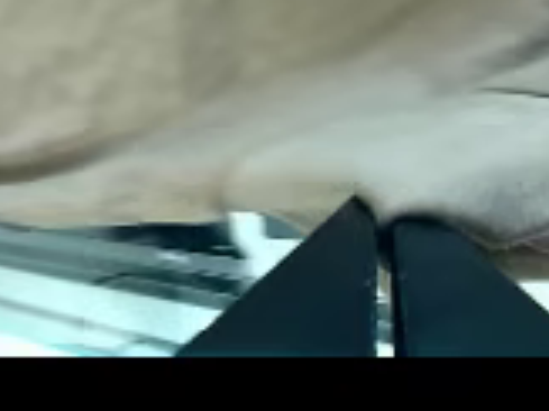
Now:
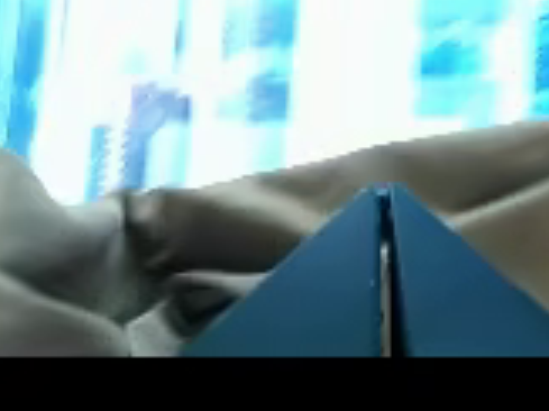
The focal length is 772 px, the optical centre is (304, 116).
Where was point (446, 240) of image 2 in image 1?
on the gripper
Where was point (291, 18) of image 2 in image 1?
out of view
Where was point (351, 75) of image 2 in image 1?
out of view
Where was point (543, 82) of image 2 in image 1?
out of view
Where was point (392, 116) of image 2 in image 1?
out of view
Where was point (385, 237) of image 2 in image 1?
on the gripper
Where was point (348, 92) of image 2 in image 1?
out of view
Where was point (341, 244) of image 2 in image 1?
on the gripper
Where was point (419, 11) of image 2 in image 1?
out of view
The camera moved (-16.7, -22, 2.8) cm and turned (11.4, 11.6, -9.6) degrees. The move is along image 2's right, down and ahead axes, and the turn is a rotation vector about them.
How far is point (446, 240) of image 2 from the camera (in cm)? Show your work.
Match in image 1: it moves with the camera, so can't triangulate
Depth ≈ 13.4 cm
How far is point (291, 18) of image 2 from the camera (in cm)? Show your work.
Match in image 1: out of view, so can't triangulate
Depth ≈ 46.0 cm
